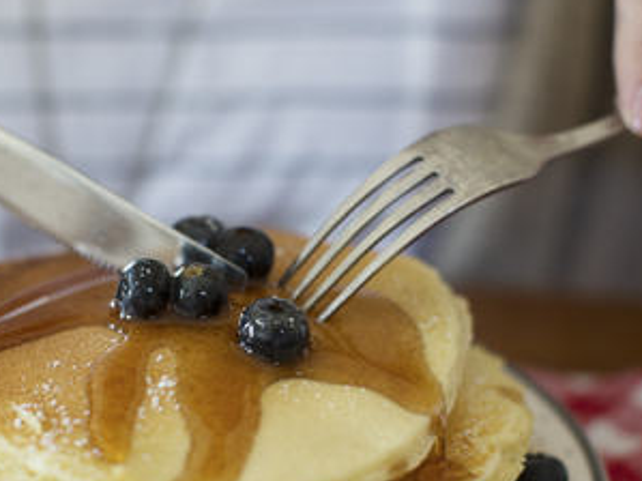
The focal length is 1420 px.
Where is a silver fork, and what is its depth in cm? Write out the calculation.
Position in the image: (426, 198)
Opposite edges: (280, 284), (619, 117)
Size in pixels = sqrt((619 - 280)^2 + (284 - 117)^2) = 378 px
Real size: about 9.1 cm
Depth = focal length * real size / size in pixels = 1420 * 9.1 / 378 = 34.2 cm
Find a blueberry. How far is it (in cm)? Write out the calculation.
Position in the image: (273, 329)
Opposite edges: (239, 318), (310, 340)
Size in pixels = sqrt((310 - 239)^2 + (340 - 318)^2) = 74 px
Real size: about 1.6 cm
Depth = focal length * real size / size in pixels = 1420 * 1.6 / 74 = 30.7 cm
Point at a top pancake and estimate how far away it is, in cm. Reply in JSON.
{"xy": [168, 398], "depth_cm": 30.3}
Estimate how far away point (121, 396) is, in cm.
30.3
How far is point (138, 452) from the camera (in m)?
0.291
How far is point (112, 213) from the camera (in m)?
0.347
